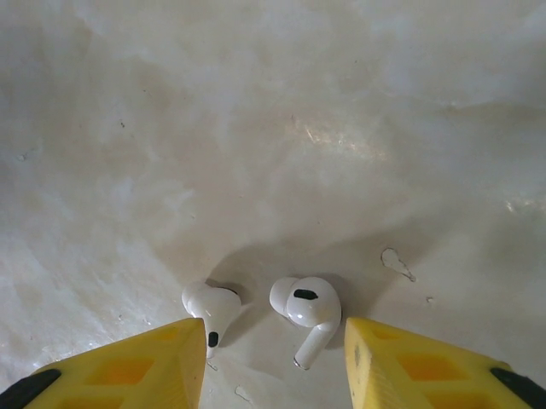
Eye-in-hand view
Input: What's the distance to the spot at pixel 2,335 from the camera position, in centimetres?
Output: 20.0 cm.
Input: What's the range from the camera to the spot at pixel 482,175, in centimetres?
Output: 8.7 cm.
Input: Range to the spot at pixel 33,269, in centimetres?
Output: 17.6 cm.
Input: What's the z-distance of the spot at pixel 520,346 from the camera, in centimetres?
Output: 8.9 cm.
Input: How far back from the spot at pixel 289,189 is the spot at pixel 37,262 along the optical axis, in centimetres?
Output: 6.4 cm.
Input: What is the direct line distance between the spot at pixel 520,346 and the spot at pixel 2,335, in centimetres?
Output: 25.8 cm.
Input: How far is the spot at pixel 504,50 from where the picture was taken, in centimetres?
Output: 8.1 cm.
